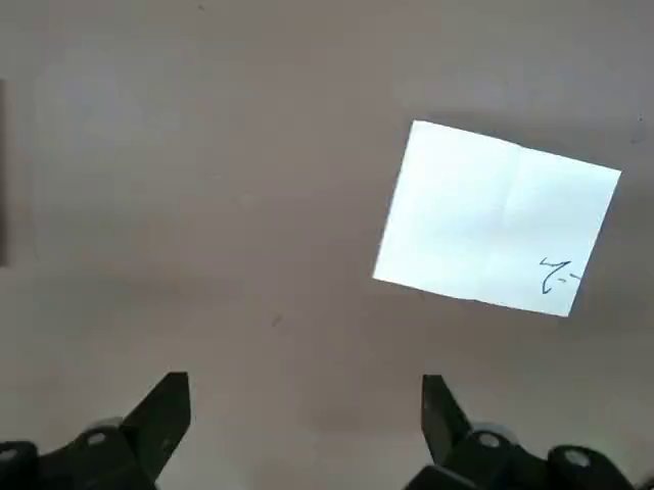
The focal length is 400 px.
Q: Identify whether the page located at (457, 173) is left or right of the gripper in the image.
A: Right
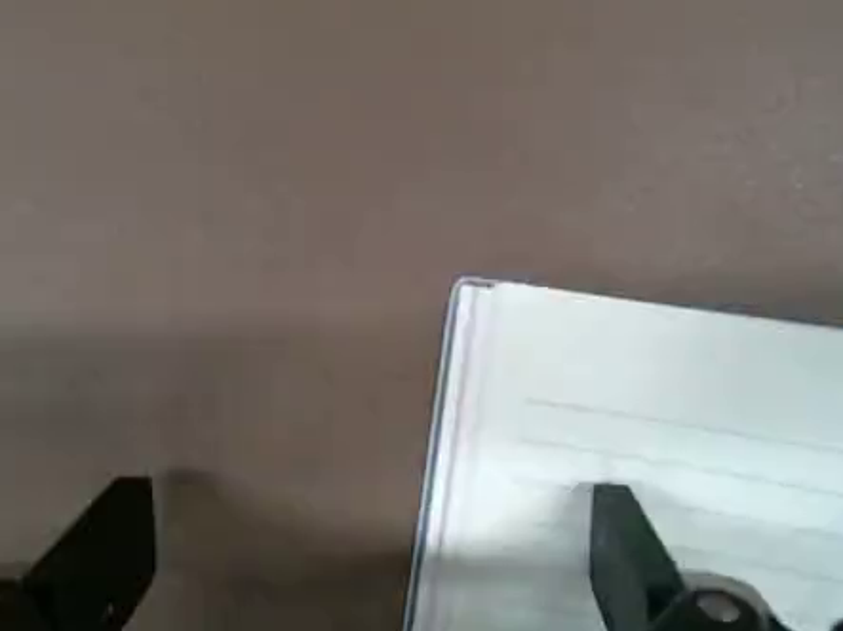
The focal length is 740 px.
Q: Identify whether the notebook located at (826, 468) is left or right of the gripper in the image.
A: Right
